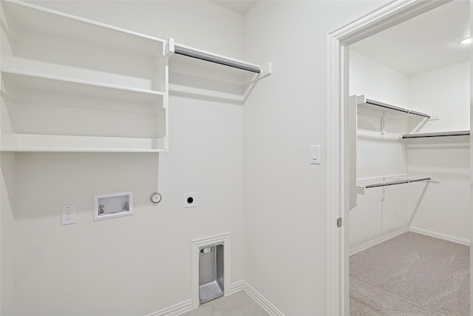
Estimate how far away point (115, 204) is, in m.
1.61
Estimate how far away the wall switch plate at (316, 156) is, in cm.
150.0
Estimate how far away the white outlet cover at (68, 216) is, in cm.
145.3
